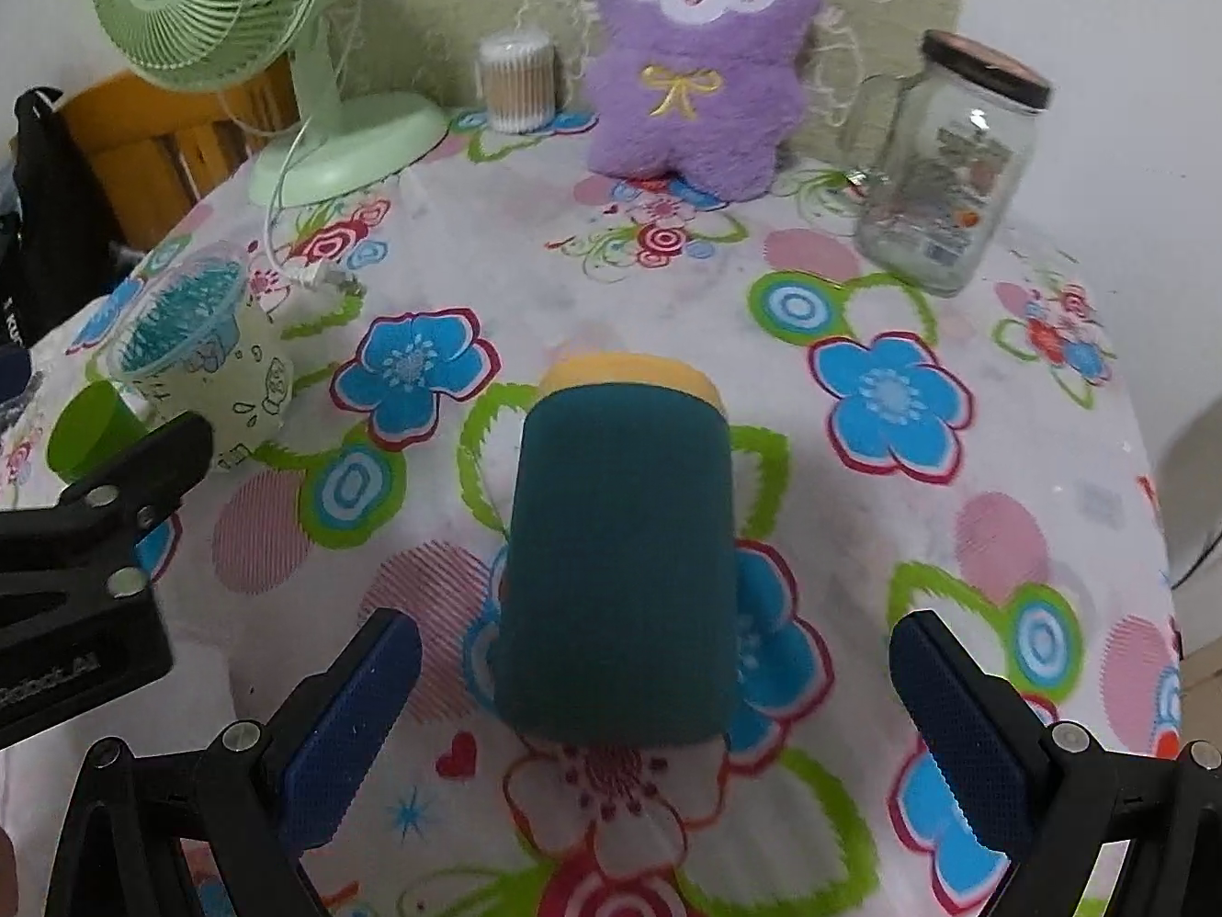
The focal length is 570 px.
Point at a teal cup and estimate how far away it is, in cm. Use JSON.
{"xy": [615, 563], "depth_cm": 13.5}
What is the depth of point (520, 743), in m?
0.155
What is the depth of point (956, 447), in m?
0.228
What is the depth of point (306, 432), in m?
0.213
